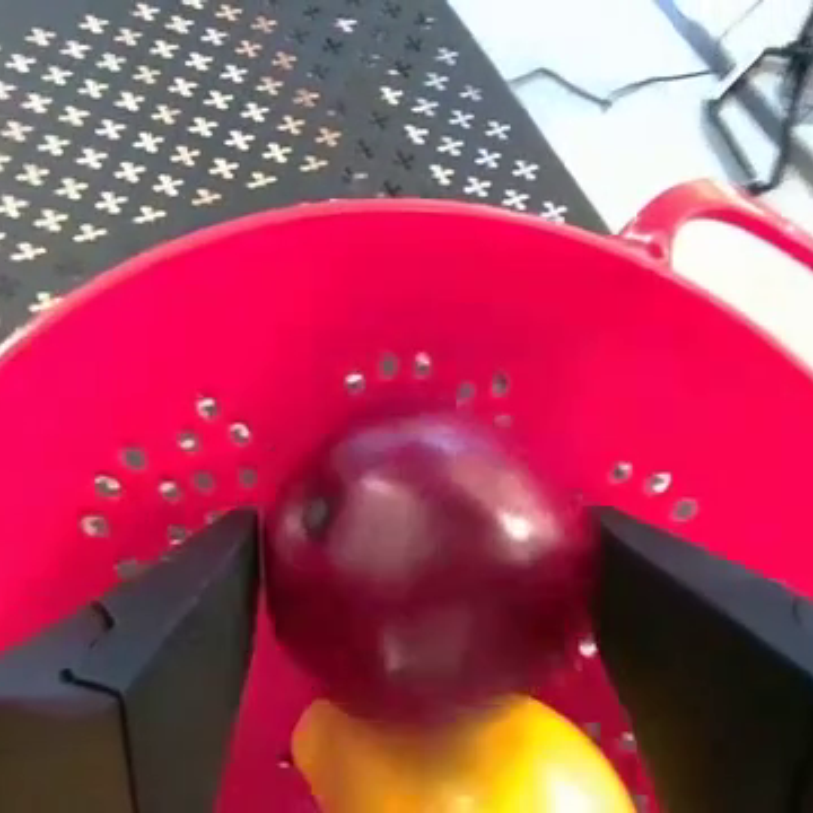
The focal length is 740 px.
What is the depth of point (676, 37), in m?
1.748
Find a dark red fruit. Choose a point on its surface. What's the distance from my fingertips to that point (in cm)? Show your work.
Where the fingertips would meet: pixel (435, 535), depth ~ 10.9 cm
Dark red fruit: pixel (432, 567), depth ~ 9.7 cm
Ahead = object depth - fingertip depth = 9.7 - 10.9 = -1.2 cm
Right of the fingertips ~ -0.2 cm
Down from the fingertips ~ 0.2 cm
Distance = sqrt(ahead**2 + right**2 + down**2) = sqrt((-1.2)**2 + (-0.2)**2 + 0.2**2) = 1.2 cm
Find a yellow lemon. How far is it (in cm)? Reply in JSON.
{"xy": [450, 764], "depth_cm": 10.8}
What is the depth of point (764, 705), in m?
0.065
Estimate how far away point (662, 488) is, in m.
0.134
